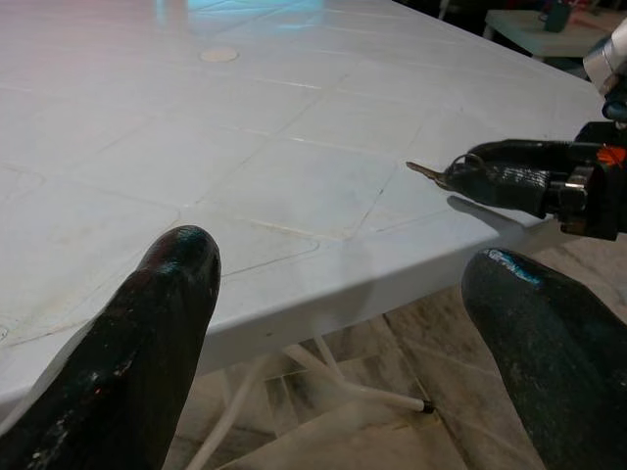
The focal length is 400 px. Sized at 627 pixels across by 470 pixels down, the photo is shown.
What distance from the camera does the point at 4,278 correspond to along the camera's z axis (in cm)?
22.1

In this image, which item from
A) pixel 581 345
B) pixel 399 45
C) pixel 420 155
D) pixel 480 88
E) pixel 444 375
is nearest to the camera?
pixel 581 345

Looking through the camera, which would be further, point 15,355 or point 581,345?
point 15,355

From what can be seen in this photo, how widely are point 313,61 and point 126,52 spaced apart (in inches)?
9.32

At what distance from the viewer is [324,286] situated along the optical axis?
22.3cm

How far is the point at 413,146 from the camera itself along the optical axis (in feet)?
1.107

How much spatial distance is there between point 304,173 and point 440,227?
4.31 inches

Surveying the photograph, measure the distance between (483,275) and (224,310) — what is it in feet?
0.481

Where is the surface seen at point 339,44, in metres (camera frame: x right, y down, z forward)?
(0.030, -0.266, 0.539)

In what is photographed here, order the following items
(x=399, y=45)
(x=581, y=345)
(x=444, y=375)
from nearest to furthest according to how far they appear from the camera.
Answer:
1. (x=581, y=345)
2. (x=399, y=45)
3. (x=444, y=375)

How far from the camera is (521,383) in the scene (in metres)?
0.077

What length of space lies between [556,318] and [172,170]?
11.27 inches

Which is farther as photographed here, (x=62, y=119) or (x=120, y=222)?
(x=62, y=119)

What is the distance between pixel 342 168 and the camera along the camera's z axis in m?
0.310

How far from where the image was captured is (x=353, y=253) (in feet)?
0.796

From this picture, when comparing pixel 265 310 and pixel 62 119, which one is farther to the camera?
pixel 62 119

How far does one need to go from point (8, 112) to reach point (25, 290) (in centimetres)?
25.0

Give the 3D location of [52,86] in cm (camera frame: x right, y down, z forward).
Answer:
(-28.0, -16.1, 41.4)

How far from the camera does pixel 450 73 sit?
1.539 ft

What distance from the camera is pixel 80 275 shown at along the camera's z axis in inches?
8.79

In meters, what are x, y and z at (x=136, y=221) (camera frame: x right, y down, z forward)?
(-0.118, -0.011, 0.258)

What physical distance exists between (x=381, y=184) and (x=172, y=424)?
24.6cm

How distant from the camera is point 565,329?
0.068 meters
